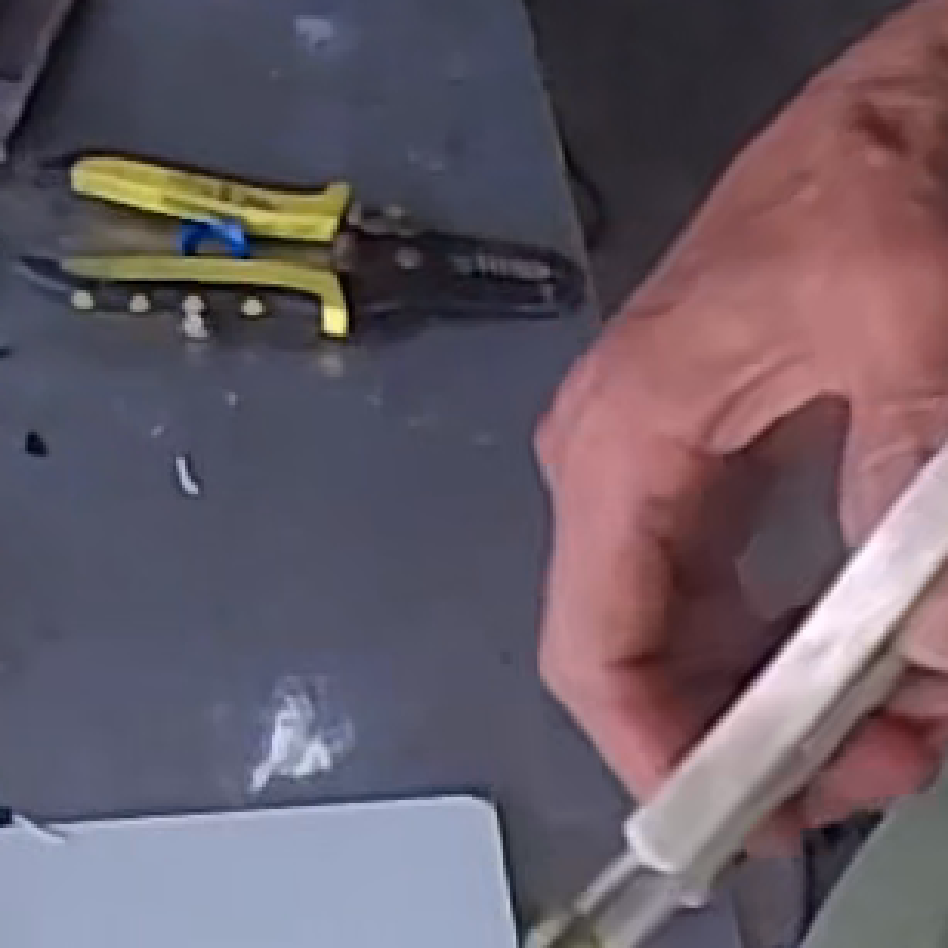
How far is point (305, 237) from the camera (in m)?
0.616
